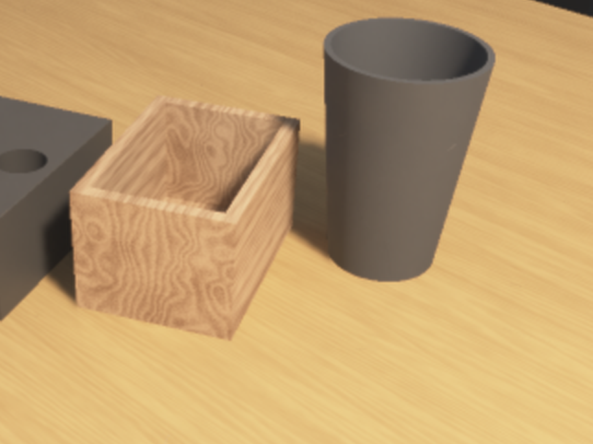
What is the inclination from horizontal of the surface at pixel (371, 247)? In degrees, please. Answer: 84
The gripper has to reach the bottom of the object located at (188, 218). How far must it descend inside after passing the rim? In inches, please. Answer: 2.0
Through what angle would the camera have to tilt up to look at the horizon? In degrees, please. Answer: 31
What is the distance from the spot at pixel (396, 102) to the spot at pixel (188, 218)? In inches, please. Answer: 3.7
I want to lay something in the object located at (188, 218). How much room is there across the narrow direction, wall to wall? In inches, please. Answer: 2.3
